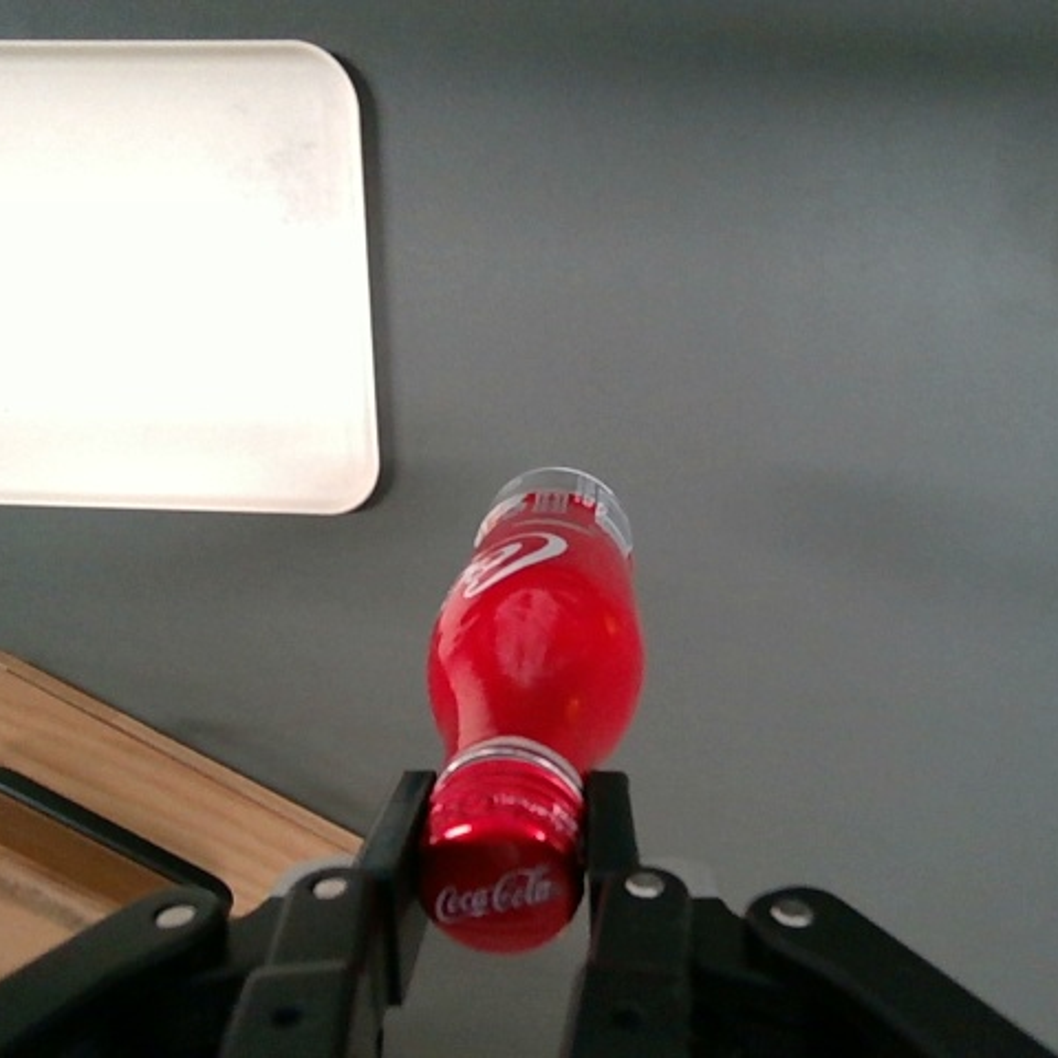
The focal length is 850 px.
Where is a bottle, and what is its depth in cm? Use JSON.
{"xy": [534, 644], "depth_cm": 17.2}
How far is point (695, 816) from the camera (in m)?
0.601
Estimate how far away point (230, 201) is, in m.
0.483
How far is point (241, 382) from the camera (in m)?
0.517
